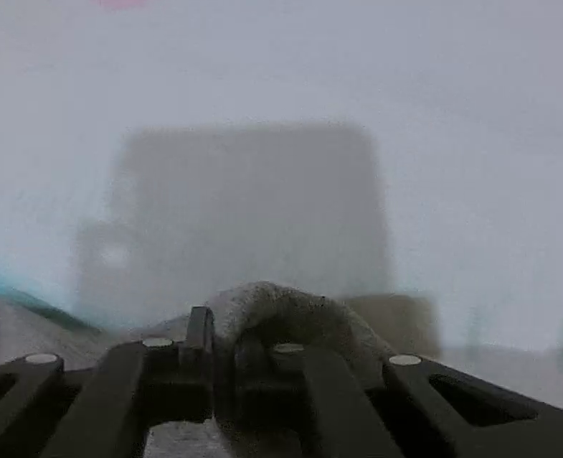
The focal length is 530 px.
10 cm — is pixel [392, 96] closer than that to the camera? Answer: nope
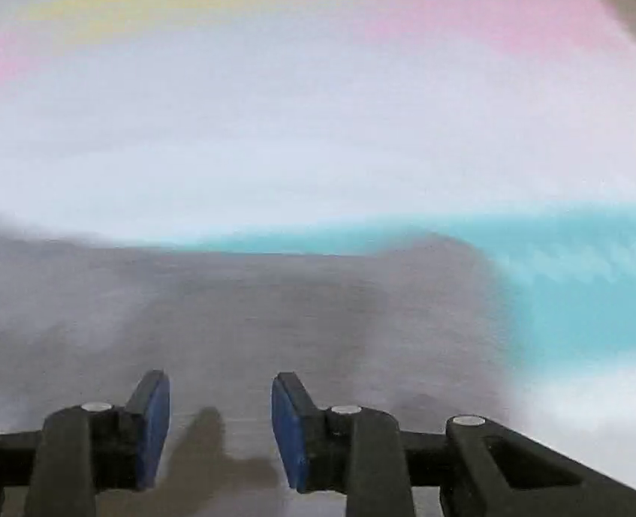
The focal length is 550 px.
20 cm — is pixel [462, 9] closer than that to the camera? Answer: nope
